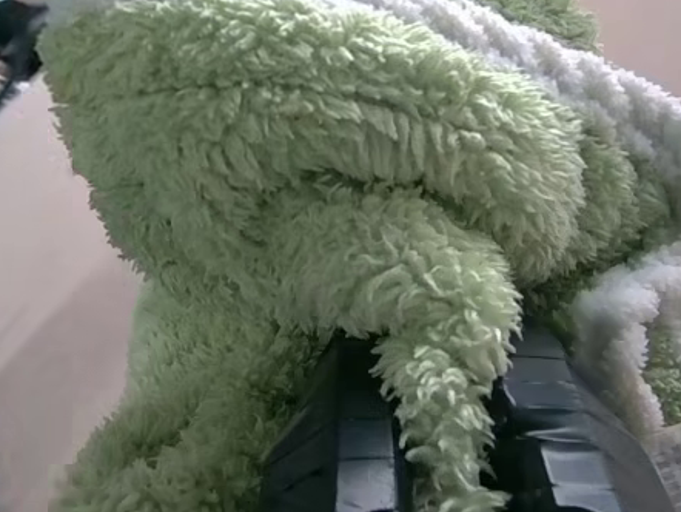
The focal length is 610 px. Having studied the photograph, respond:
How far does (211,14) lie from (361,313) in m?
0.038

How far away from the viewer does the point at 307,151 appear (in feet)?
0.226

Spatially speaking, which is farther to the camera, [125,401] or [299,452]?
[125,401]

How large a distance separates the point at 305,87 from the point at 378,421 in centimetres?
3.6

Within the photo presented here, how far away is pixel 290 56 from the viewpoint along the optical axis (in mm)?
68

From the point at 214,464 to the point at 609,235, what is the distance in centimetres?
5.9

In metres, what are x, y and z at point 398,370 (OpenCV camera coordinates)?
(0.006, 0.012, 0.064)

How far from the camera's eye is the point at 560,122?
0.247 ft

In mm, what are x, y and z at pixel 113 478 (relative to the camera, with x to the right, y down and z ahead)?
(-30, 30, 81)

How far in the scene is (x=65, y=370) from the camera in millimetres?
259

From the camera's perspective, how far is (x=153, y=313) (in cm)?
9.0

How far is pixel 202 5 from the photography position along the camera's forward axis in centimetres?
7.1

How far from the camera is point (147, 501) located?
7.7cm

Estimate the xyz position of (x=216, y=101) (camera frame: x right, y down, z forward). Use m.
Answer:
(-0.014, -0.017, 0.069)

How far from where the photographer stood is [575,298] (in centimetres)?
7.8

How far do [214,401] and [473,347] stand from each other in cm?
3.8

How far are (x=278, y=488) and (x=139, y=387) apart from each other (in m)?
0.036

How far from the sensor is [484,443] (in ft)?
0.197

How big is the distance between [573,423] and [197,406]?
50mm

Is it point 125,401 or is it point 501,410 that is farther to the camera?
point 125,401
